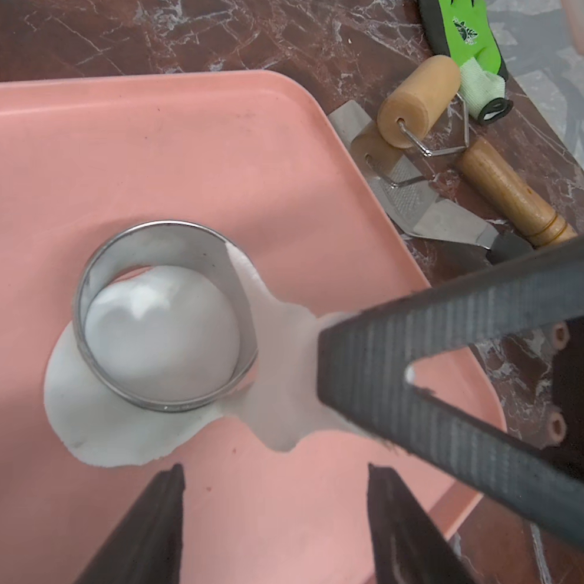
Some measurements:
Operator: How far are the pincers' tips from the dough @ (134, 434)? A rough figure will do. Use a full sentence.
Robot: The gap between the jaw tips and the dough @ (134, 434) is about 8 centimetres.
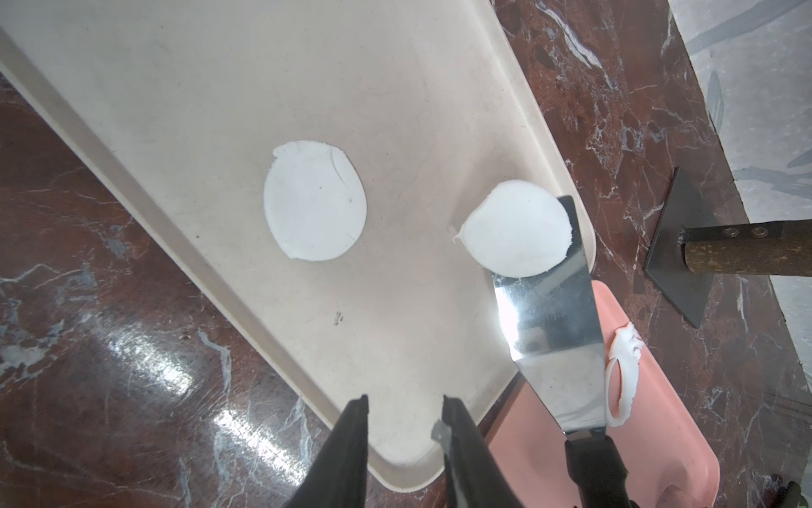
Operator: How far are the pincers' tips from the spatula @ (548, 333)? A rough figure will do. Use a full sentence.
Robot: The gap between the jaw tips and the spatula @ (548, 333) is about 13 centimetres.
